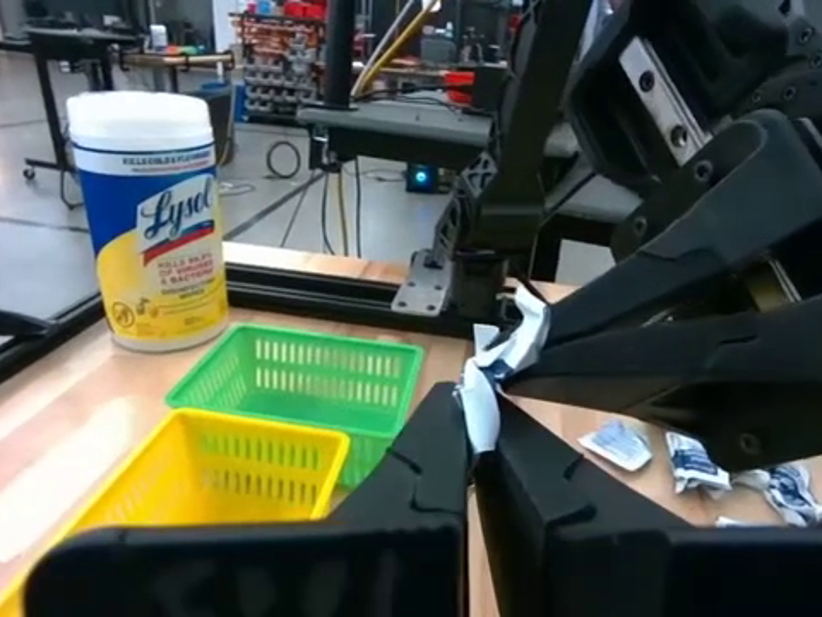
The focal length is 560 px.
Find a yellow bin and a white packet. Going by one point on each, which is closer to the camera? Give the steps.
Yellow bin: at (223, 468), depth ≈ 34.6 cm
White packet: at (619, 443), depth ≈ 42.4 cm
Depths: 34.6 < 42.4
Answer: yellow bin
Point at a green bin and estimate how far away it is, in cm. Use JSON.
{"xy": [276, 374], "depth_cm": 44.9}
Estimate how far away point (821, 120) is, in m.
0.13
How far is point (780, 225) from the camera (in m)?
0.12
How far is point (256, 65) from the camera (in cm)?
500.6
